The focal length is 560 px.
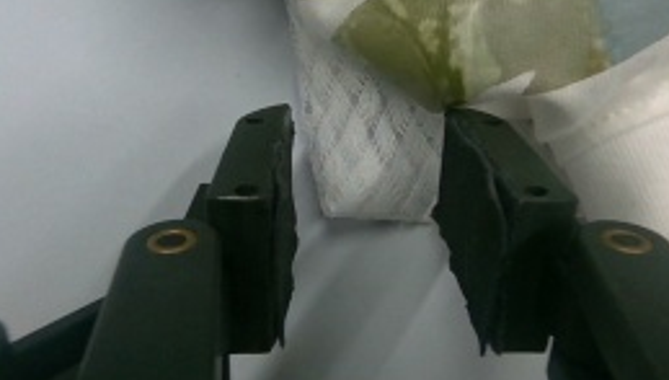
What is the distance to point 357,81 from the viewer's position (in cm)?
9.8

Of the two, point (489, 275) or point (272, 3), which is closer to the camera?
point (489, 275)

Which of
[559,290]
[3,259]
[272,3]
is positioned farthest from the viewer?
[272,3]

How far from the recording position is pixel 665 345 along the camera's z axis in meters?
0.053

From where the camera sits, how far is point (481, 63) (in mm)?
85

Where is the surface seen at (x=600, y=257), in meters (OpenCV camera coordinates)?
(0.031, 0.008, 0.066)

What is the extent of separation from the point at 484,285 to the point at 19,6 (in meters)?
0.109

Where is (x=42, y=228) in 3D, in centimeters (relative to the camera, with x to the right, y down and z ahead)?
(-5.5, 0.7, 10.5)

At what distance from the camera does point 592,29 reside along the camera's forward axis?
8.6 cm

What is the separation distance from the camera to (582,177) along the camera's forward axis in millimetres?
99

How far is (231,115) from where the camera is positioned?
0.116 m

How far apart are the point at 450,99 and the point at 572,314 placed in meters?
0.037

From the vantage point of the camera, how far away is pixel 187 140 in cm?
11.3

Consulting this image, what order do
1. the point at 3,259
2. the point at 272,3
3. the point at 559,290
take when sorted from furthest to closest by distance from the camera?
the point at 272,3 > the point at 3,259 > the point at 559,290

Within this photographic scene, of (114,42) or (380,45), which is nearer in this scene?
(380,45)

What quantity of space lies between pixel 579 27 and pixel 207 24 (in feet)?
0.245

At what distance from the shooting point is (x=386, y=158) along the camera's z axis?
10.1cm

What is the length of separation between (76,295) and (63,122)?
0.114ft

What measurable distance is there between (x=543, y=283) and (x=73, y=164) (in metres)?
0.088

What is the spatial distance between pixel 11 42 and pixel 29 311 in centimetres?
5.5

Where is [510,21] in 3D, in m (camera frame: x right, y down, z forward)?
(0.026, -0.025, 0.083)

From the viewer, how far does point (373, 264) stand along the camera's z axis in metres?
0.110

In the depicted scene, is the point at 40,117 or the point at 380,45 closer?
the point at 380,45
